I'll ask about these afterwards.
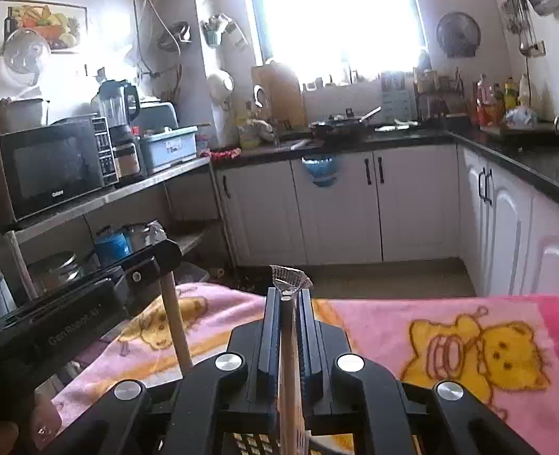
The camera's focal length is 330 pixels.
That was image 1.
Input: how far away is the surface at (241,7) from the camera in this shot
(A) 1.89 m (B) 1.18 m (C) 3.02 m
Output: A
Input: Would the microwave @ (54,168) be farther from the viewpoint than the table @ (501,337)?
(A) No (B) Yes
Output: B
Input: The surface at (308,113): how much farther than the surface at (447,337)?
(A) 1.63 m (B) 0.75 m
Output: A
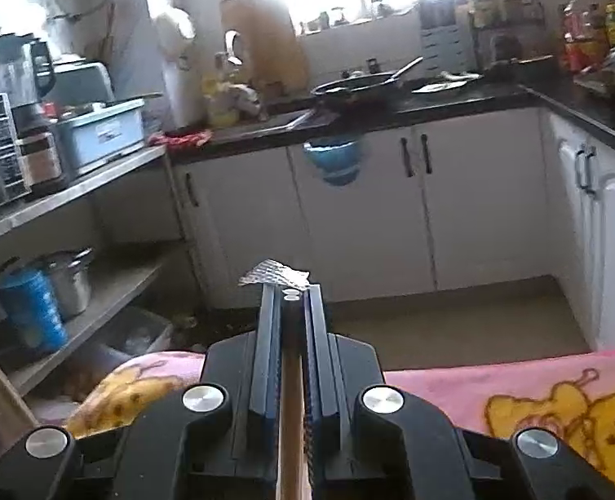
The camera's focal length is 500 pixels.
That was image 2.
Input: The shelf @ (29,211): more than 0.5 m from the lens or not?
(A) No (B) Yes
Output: B
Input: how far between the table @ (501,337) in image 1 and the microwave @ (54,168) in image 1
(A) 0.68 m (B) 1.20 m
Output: B
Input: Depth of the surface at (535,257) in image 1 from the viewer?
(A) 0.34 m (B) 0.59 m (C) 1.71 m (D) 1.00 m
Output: B
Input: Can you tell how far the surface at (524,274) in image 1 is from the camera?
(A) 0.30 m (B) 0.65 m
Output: B
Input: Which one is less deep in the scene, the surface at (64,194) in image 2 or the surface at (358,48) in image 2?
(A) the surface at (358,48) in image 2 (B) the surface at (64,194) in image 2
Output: B
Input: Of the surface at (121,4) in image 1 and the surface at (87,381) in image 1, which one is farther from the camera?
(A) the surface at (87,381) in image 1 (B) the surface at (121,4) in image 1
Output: B
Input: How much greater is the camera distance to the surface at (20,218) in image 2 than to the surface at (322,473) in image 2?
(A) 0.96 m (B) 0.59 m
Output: A
